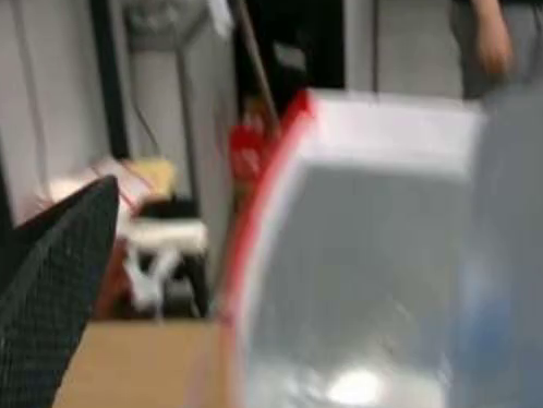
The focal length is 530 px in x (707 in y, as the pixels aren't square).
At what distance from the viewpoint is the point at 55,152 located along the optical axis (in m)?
1.079

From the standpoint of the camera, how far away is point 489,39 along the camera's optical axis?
1.433 meters

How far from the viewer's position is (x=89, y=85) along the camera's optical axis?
123.3 cm

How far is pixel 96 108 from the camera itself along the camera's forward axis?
1277mm

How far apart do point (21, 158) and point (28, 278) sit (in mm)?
942

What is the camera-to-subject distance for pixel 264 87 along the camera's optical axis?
2.590 metres

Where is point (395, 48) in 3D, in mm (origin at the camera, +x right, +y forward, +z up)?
(599, 2526, 564)

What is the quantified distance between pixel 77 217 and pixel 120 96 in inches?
49.78

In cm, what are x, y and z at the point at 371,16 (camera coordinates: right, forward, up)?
(46.8, 244.9, 65.8)

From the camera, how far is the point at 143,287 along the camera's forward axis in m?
1.037

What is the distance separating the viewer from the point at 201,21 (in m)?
1.937

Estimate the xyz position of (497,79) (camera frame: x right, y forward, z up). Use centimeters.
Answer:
(68.2, 156.5, 28.3)

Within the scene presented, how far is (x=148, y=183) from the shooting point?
122.6 cm

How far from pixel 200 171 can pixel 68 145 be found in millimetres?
731

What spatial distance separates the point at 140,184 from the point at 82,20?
306 mm

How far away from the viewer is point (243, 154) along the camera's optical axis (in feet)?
8.255
